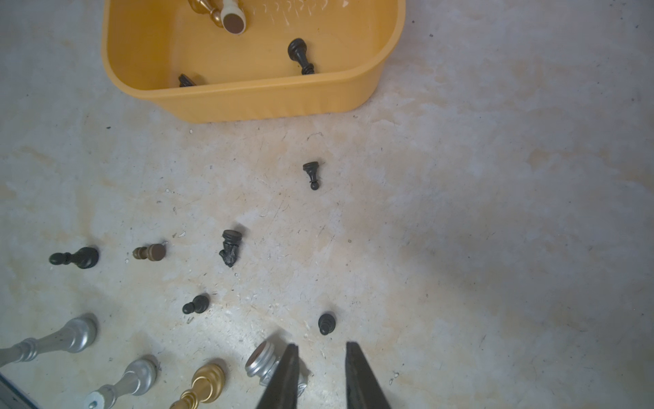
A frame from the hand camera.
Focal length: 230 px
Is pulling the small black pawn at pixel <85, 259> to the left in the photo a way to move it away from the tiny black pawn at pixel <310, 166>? yes
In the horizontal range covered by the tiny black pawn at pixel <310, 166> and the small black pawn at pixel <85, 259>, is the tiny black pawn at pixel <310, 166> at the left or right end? right
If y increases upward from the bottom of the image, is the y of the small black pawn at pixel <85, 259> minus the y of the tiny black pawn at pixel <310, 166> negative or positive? negative
